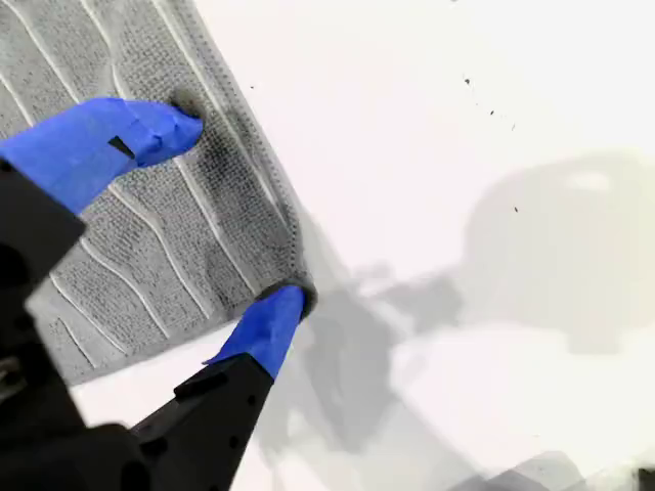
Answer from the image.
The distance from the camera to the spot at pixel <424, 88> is 13 cm.
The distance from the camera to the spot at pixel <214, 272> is 18 cm.
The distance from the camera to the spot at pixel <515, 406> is 15 cm.
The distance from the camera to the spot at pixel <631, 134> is 12 cm.
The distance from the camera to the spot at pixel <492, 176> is 13 cm.
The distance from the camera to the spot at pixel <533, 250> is 13 cm.
